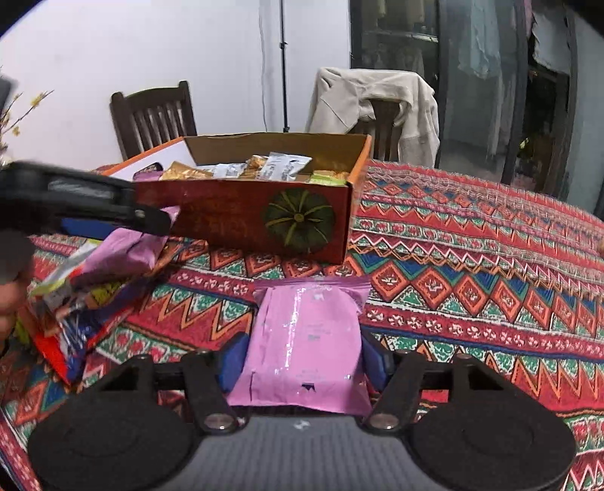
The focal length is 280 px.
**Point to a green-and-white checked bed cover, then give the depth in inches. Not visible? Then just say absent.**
absent

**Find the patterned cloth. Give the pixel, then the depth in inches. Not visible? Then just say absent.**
(472, 272), 8.7 inches

